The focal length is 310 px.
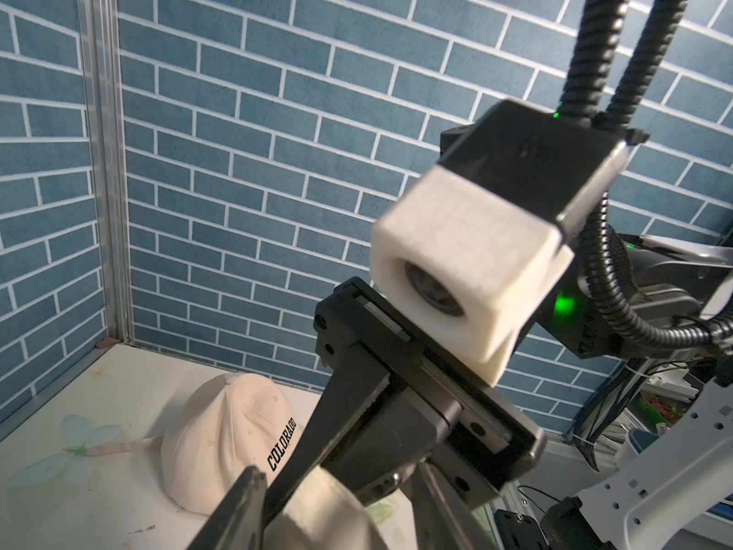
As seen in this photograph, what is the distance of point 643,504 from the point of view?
0.343 m

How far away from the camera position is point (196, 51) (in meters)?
0.449

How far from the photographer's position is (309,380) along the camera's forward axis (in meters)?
0.666

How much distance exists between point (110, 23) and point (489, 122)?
60.9cm

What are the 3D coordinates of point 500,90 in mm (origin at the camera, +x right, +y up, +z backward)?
(190, 248, -485)

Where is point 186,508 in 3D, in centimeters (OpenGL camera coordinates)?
(-22.7, -27.6, -35.1)

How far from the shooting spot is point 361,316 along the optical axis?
124mm

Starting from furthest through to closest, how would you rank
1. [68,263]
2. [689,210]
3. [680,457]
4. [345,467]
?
[689,210] > [68,263] > [680,457] > [345,467]

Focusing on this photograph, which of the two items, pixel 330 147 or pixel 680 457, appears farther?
pixel 330 147

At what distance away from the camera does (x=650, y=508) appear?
0.341m

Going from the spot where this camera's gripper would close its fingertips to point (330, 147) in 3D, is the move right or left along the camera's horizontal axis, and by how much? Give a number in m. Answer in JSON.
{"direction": "left", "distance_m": 0.051}

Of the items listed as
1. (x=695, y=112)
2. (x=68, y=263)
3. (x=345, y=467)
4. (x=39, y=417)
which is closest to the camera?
(x=345, y=467)

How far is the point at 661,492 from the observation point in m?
0.337

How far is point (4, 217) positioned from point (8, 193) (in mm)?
29

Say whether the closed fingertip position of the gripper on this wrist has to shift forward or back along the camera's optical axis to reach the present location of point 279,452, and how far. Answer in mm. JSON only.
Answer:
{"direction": "forward", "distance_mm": 315}

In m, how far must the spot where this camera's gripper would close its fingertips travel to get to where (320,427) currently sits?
0.015

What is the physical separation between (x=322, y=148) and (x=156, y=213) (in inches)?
12.53

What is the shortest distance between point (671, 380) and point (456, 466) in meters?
0.769

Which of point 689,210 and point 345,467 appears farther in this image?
point 689,210

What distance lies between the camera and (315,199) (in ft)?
1.733

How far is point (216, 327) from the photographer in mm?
610

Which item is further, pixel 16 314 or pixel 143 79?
pixel 143 79

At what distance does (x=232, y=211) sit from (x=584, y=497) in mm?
635

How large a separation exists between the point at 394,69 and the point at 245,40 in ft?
0.712

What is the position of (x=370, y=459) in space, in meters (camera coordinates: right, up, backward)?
(0.001, -0.056, -0.097)

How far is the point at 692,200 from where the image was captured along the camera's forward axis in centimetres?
54.6

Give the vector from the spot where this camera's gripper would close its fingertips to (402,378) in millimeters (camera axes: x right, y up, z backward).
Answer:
(21, 21, -20)
